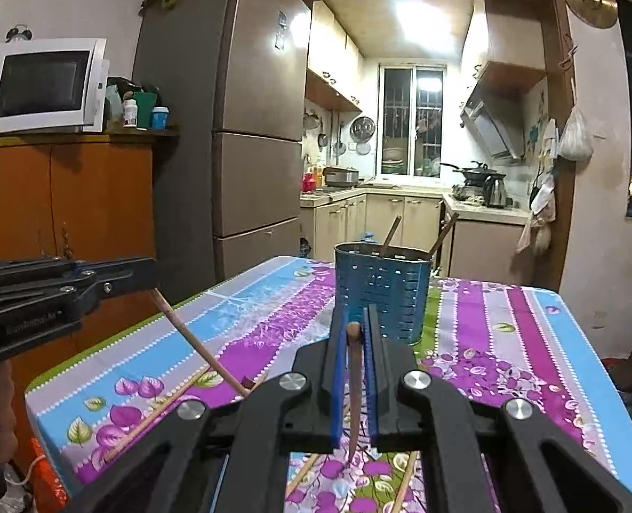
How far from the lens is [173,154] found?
1.10 m

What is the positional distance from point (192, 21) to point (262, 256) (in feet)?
3.29

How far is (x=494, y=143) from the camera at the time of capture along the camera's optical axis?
232.2 cm

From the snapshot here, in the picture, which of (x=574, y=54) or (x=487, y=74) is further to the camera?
(x=487, y=74)

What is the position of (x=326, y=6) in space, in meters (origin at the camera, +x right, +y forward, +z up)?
(0.020, 2.057, 1.993)

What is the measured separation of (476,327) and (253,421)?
567mm

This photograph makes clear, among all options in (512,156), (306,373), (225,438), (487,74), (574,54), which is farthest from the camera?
(512,156)

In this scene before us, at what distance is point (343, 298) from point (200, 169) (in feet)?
2.58

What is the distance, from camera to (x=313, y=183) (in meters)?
2.68

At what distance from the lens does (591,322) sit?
1284mm

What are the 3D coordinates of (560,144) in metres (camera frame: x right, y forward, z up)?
(1.138, 1.157, 0.525)

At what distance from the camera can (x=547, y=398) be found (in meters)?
0.32

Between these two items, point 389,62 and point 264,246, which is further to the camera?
point 389,62

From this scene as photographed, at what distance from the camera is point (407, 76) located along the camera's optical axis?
3336 millimetres

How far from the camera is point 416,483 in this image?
9.71 inches

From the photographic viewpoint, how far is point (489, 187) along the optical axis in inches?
76.76

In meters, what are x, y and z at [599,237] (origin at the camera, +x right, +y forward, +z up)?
(1.408, 1.180, 0.073)

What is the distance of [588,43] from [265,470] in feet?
6.43

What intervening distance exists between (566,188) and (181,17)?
6.253 feet

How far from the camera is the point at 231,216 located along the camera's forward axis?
3.632 feet

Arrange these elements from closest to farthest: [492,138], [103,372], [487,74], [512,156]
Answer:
[103,372] < [487,74] < [512,156] < [492,138]

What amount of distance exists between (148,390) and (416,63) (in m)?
3.99

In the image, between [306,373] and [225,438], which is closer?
[225,438]
